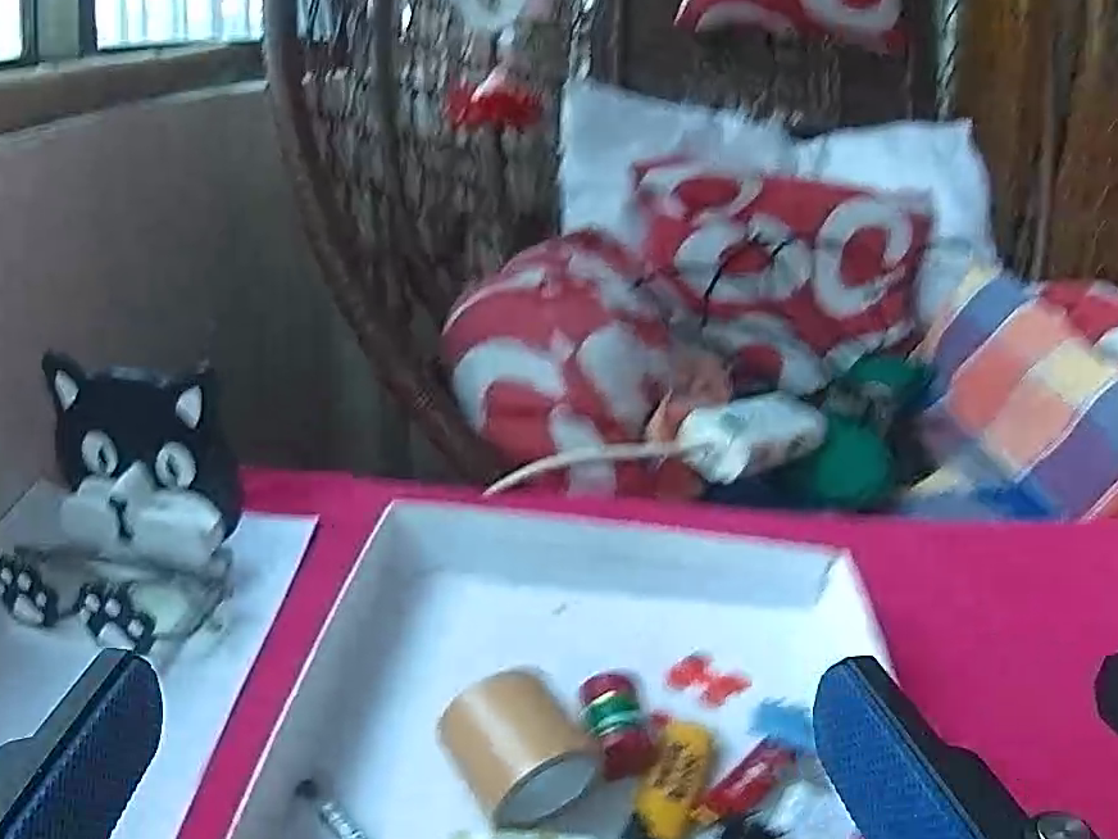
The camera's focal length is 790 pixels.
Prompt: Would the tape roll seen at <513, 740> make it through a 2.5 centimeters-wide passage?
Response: no

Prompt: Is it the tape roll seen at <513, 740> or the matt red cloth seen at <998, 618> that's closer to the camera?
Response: The tape roll, it seems.

